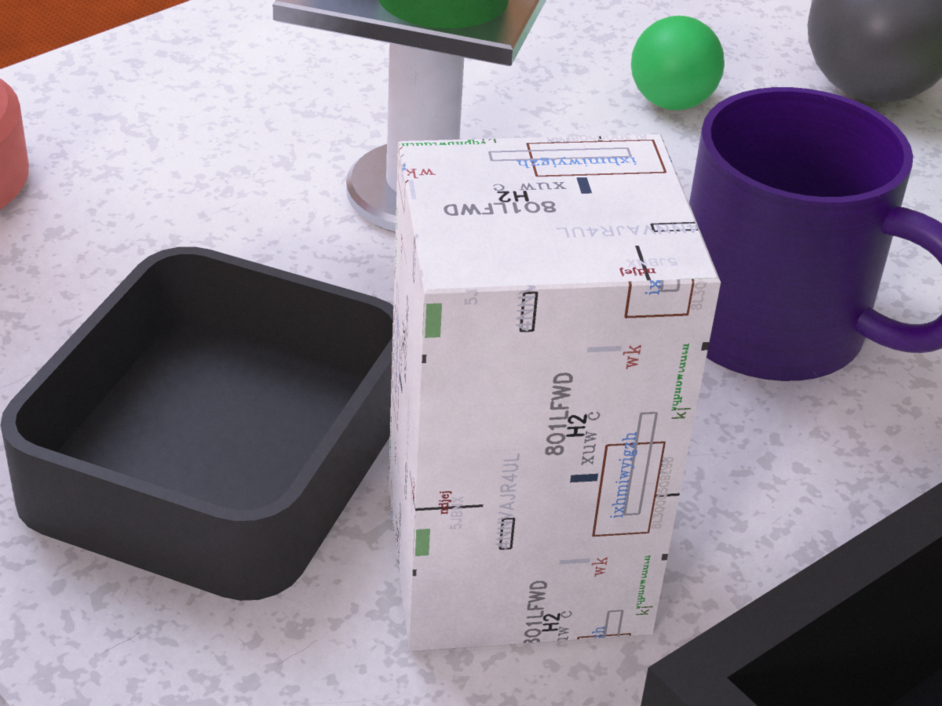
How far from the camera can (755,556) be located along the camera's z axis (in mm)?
500

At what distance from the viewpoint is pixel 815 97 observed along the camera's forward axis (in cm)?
56.7

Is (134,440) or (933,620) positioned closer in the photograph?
(933,620)

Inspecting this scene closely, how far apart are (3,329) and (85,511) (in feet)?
0.377

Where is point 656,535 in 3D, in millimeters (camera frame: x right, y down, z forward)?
(51, 50, 445)

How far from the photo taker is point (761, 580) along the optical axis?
1.616 ft

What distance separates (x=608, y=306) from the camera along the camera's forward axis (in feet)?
1.276

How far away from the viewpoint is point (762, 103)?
1.865 feet

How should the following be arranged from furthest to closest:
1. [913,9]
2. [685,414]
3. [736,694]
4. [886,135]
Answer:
[913,9] > [886,135] > [685,414] > [736,694]

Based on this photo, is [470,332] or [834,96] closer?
[470,332]

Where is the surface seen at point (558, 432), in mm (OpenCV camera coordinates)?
(23, 20, 414)

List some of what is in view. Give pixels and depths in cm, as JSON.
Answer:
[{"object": "tray", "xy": [206, 421], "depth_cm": 52.9}]

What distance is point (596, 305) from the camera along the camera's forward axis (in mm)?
388

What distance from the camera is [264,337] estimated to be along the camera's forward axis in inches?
22.02

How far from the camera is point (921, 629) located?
43.7 cm

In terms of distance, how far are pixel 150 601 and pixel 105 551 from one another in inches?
0.91

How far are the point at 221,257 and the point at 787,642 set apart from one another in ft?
0.823

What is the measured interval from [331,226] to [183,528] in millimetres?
188
